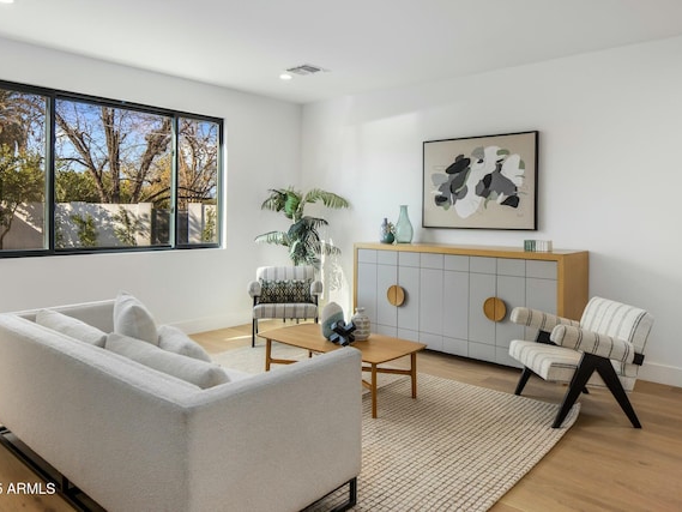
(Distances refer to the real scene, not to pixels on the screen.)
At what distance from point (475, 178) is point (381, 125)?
130cm

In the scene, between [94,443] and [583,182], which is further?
[583,182]

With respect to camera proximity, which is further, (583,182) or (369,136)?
(369,136)

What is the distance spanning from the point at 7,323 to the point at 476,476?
8.00 ft

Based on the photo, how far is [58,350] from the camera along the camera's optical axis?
2.19m

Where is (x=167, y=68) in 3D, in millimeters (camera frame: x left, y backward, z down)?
(1602, -4865, -1725)

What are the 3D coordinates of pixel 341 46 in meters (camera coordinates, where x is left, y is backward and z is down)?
(0.00, -4.09, -1.64)

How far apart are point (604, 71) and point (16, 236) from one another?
193 inches

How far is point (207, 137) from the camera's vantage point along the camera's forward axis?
5571 mm

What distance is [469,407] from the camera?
3389 millimetres

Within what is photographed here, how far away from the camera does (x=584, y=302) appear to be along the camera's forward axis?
13.8 ft

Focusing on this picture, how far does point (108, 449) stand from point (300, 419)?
0.69 metres

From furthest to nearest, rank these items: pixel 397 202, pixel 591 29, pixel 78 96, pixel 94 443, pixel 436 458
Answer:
pixel 397 202
pixel 78 96
pixel 591 29
pixel 436 458
pixel 94 443

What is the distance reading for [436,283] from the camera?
461 cm

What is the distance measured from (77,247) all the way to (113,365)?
10.2ft

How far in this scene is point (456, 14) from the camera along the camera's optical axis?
3408 millimetres

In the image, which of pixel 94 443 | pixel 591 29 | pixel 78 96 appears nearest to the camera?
pixel 94 443

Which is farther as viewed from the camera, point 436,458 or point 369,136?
point 369,136

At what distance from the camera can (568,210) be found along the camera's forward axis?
14.3 feet

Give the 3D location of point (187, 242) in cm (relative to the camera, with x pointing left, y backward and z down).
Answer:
(159, -545, -14)

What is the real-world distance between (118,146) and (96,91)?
51 centimetres

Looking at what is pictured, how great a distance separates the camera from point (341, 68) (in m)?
4.75

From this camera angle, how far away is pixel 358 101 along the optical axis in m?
5.79
